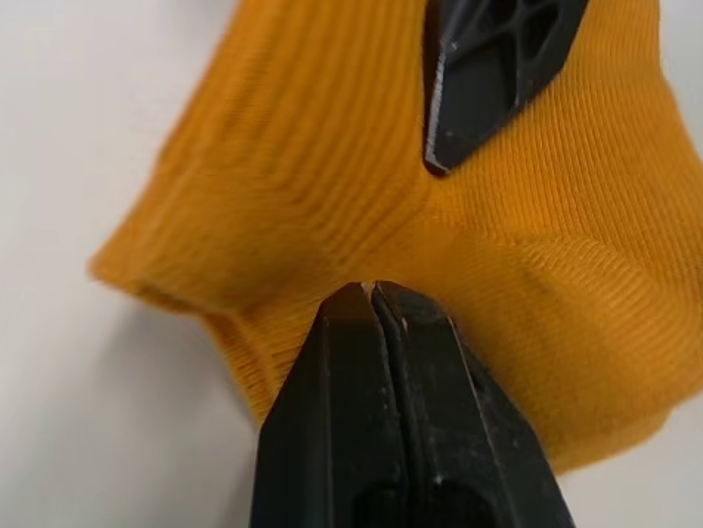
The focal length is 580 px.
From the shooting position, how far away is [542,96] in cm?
11.9

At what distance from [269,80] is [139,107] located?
0.086 meters

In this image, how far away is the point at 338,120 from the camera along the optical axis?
0.082m

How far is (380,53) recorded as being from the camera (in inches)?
3.37

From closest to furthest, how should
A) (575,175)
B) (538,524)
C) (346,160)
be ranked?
(538,524) < (346,160) < (575,175)

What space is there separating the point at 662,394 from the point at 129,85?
137 mm

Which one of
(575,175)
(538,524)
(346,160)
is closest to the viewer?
(538,524)

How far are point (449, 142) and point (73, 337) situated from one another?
0.258 feet

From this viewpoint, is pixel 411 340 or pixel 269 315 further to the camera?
pixel 269 315

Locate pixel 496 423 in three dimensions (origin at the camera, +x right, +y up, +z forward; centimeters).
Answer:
(1.6, -1.8, 6.6)

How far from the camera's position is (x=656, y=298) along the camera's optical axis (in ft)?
0.309

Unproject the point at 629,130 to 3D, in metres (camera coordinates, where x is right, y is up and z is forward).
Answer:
(0.054, 0.026, 0.115)

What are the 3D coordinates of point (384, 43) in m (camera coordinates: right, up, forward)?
(0.005, 0.033, 0.086)

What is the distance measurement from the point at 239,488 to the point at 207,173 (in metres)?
0.054

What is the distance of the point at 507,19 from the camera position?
0.101 m

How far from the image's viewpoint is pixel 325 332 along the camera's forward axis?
72 millimetres

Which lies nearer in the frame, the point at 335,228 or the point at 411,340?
the point at 411,340

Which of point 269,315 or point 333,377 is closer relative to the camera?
point 333,377

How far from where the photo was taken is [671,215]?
0.338ft

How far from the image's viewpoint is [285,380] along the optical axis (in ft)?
0.237

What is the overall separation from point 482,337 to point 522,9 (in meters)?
0.057

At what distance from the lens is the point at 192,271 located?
82 mm

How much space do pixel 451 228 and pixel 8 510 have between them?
0.089 metres
